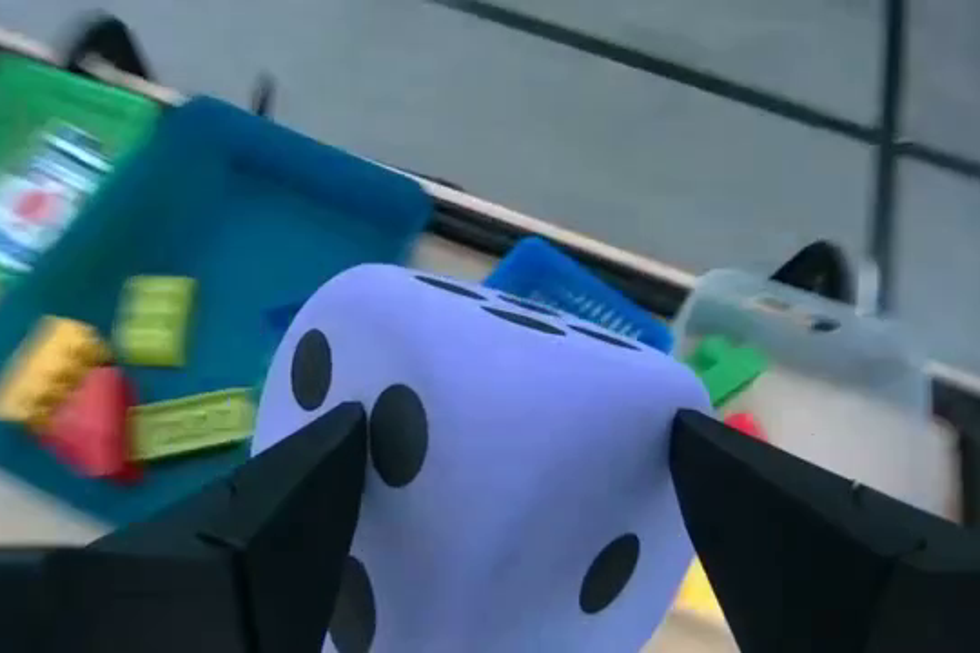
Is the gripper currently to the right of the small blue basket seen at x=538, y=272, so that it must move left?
no
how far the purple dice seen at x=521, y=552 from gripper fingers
approx. 2.5 centimetres
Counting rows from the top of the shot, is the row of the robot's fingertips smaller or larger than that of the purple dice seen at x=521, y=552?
smaller
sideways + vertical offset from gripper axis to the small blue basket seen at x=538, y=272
right: 3.7 centimetres; down: 4.5 centimetres
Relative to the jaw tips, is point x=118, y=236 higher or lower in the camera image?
higher
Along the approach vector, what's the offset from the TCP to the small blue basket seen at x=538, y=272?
approx. 27.4 centimetres
